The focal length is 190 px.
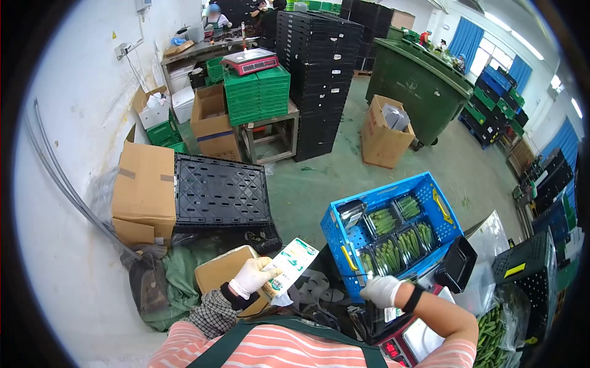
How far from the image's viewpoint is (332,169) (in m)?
1.783

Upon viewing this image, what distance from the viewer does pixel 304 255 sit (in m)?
0.411

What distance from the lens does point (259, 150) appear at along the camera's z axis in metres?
1.771

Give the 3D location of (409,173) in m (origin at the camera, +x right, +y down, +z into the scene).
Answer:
(1.203, -0.135, 1.868)

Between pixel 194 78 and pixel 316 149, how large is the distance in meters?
2.014

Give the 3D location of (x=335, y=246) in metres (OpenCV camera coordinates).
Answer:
(0.136, 0.250, 0.732)

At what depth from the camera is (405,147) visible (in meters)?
1.577

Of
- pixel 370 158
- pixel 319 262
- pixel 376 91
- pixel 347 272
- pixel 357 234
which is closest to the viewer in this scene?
pixel 347 272

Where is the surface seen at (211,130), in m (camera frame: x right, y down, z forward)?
(-0.648, -0.396, 1.199)

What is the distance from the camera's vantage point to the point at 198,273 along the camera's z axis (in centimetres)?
67.7

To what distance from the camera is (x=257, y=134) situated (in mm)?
1930

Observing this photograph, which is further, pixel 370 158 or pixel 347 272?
pixel 370 158

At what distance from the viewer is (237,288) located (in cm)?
32.4

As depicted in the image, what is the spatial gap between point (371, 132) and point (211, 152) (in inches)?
56.46

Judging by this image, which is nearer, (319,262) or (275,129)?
(319,262)

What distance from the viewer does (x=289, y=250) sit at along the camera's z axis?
412 millimetres

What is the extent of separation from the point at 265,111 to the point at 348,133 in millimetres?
1247

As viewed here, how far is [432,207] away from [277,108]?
3.701ft

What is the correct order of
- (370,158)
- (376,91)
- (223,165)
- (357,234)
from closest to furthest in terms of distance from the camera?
(357,234) → (223,165) → (370,158) → (376,91)

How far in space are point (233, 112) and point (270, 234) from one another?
2.750 ft

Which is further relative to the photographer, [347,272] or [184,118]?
[184,118]

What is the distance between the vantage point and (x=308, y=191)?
5.271 feet

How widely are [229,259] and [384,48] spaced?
226.0 centimetres
